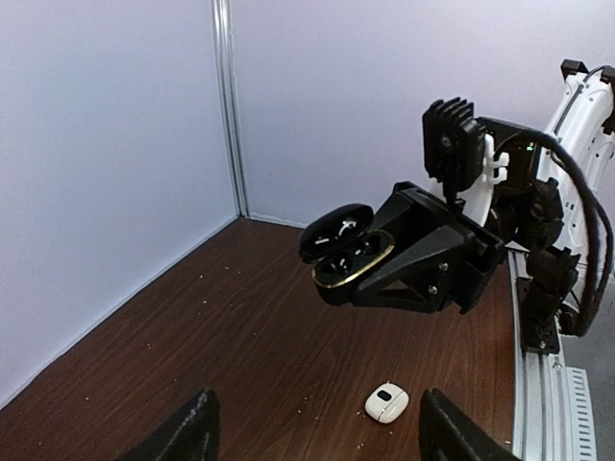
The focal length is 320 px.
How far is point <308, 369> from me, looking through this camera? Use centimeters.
Maybe 44.0 centimeters.
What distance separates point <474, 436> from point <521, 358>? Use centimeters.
46.7 centimeters or so.
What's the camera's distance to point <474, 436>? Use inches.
Roughly 2.4 inches.
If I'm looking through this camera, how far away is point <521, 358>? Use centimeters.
That's 41.0 centimeters.
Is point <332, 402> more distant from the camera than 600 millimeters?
no
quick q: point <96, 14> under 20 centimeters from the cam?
no
